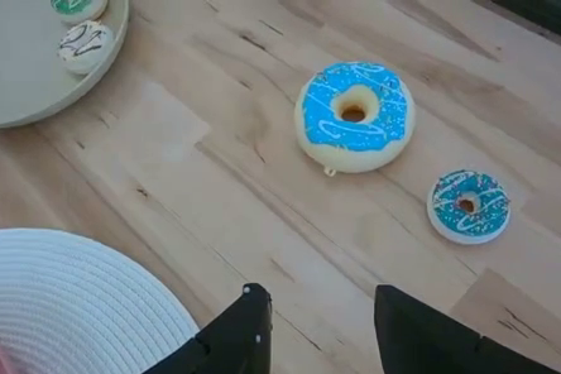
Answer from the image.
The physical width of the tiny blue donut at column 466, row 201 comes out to 4.9 cm.
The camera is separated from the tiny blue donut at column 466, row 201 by 25.8 cm.
